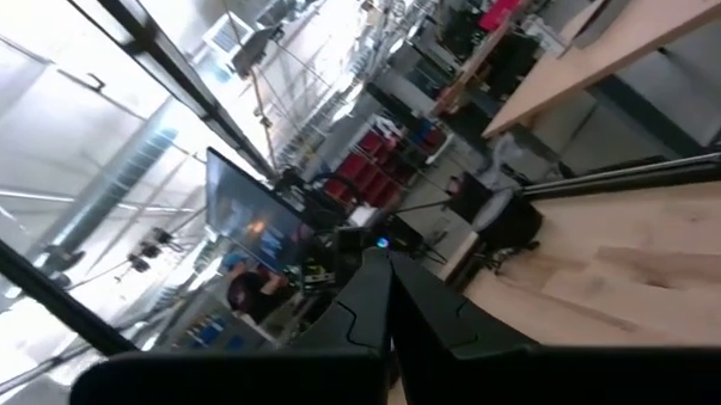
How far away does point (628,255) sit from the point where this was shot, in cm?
Close to 45.2 cm.
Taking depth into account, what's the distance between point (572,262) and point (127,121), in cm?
Roughly 393.0 cm.
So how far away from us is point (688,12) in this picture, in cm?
Approximately 87.5 cm.
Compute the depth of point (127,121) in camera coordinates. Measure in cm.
Point (127,121) sits about 351.7 cm away.
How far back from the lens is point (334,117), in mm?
Depth: 4593 mm.
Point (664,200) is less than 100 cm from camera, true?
Yes
